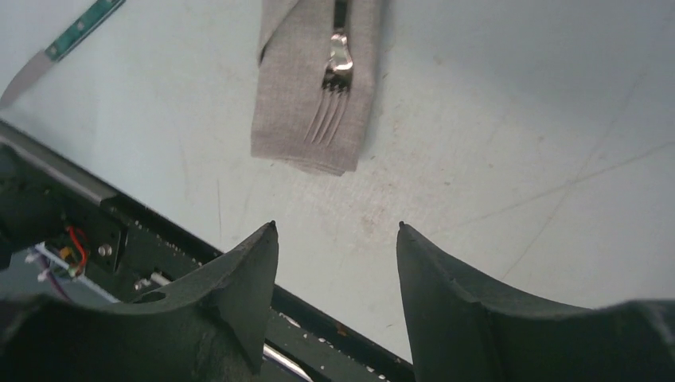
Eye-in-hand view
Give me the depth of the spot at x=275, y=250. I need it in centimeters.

It's about 14.1 cm away.

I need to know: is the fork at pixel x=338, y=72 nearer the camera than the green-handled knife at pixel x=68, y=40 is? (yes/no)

Yes.

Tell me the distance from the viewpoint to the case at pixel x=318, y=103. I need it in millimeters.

That's 258 mm.

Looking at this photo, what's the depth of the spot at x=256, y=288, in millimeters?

It's 108 mm away.

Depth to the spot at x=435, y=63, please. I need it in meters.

Around 0.241 m.

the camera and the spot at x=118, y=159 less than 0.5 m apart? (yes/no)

Yes.

